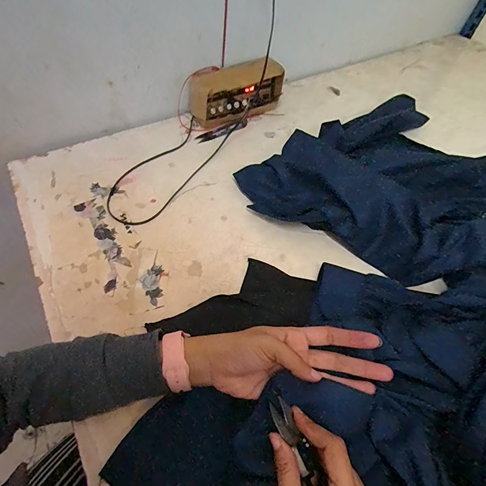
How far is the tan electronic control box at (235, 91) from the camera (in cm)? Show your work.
Opposite edges: (188, 106), (284, 78)
Actual span: about 20.5 cm
Span in pixels = sqrt((284 - 188)^2 + (106 - 78)^2) = 100 px
Focal length: about 310 px
Depth = focal length * actual span / span in pixels = 310 * 20.5 / 100 = 63.5 cm
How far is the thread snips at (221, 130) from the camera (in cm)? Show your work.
Opposite edges: (195, 139), (247, 122)
Actual span: about 10.9 cm
Span in pixels = sqrt((247 - 195)^2 + (139 - 122)^2) = 55 px
Depth = focal length * actual span / span in pixels = 310 * 10.9 / 55 = 61.4 cm
